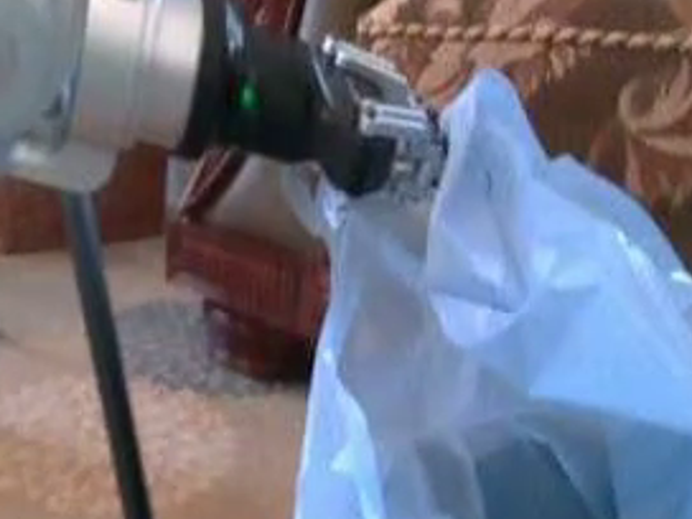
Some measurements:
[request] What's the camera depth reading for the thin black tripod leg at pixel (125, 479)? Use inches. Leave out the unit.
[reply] 22.8
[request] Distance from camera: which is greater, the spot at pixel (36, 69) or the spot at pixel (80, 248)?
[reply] spot at pixel (80, 248)
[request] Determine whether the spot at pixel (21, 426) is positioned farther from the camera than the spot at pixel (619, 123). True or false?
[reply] True
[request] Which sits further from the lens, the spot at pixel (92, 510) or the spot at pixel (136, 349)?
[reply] spot at pixel (136, 349)
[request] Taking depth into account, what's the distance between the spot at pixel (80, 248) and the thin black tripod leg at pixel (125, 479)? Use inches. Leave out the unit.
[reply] 5.1
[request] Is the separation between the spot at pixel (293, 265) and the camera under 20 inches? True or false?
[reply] False
